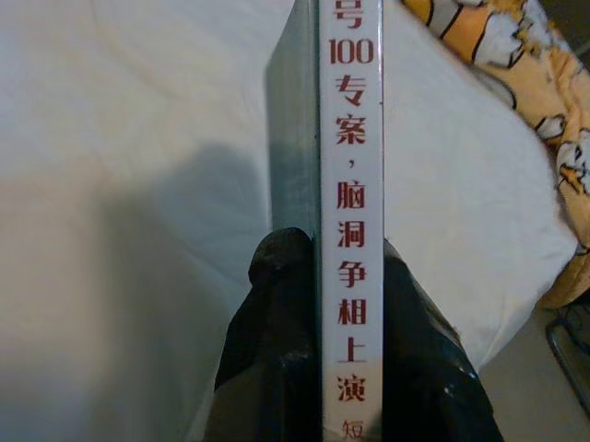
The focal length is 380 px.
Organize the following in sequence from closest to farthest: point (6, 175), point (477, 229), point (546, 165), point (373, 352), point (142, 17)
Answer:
point (373, 352)
point (6, 175)
point (142, 17)
point (477, 229)
point (546, 165)

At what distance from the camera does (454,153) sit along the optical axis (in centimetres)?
40.8

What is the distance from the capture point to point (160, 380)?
0.507 feet

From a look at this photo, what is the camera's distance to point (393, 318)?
6.6 centimetres

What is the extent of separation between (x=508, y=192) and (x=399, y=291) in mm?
442

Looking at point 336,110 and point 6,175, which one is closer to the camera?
point 336,110

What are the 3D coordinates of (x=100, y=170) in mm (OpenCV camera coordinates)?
(-94, -24, 177)

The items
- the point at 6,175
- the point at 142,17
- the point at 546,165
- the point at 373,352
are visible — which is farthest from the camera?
the point at 546,165

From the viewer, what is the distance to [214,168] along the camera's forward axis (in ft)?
0.710

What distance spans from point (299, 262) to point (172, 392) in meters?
0.114

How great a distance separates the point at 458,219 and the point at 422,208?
0.051 metres

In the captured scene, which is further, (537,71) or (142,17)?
(537,71)

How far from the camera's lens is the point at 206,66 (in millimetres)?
254

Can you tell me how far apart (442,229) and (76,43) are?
0.966ft

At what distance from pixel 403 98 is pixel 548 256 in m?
0.251

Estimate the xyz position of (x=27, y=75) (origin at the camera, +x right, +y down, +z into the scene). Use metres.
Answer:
(-0.131, -0.070, 0.180)

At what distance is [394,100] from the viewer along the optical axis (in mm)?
383

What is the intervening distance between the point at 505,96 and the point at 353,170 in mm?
639

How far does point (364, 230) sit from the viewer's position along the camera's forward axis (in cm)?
6.2

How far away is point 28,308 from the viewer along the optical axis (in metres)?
0.140

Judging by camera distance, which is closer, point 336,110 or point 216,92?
point 336,110

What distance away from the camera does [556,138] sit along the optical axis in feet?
1.992

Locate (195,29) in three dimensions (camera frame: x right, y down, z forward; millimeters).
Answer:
(-73, -138, 266)
